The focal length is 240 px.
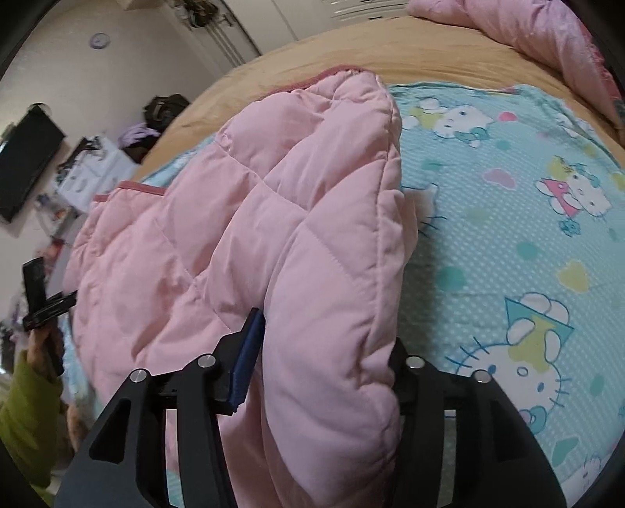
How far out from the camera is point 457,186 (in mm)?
188

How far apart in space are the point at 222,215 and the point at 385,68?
0.486 m

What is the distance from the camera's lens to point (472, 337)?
0.130m

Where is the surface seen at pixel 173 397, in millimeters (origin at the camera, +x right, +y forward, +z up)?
(-45, 60, -46)

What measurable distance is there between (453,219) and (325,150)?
12.9 cm

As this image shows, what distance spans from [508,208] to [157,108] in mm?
2488

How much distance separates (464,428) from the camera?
0.051 meters

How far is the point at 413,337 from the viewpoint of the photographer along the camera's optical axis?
15.0 cm

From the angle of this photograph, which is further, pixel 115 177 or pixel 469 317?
pixel 115 177

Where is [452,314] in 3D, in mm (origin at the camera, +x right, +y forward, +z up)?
(100, 145, -40)

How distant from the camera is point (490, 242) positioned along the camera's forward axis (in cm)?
15.3

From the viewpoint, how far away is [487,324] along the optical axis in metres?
0.129

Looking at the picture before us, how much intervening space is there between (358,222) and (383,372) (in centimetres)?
5.6

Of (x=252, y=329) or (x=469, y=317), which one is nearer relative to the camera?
(x=252, y=329)

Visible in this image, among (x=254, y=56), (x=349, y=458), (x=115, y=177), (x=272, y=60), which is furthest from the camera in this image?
(x=254, y=56)

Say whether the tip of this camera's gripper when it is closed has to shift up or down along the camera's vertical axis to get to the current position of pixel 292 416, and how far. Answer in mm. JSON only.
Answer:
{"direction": "down", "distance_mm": 21}

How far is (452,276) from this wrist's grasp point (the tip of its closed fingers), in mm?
111

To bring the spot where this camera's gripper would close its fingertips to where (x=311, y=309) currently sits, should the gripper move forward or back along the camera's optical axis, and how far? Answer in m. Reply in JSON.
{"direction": "back", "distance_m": 0.043}

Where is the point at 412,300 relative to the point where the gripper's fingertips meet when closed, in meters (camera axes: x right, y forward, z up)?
(0.074, 0.034, 0.005)

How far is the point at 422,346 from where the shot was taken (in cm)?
14.4

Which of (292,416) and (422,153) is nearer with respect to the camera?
(292,416)

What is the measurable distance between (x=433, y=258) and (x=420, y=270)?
0.014 metres

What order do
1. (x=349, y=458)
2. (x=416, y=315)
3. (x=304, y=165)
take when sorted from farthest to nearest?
(x=416, y=315)
(x=304, y=165)
(x=349, y=458)

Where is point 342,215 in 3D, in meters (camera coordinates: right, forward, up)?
(0.013, 0.097, 0.017)

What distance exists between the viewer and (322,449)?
62 millimetres

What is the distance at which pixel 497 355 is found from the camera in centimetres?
11.6

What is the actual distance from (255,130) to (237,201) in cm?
6.2
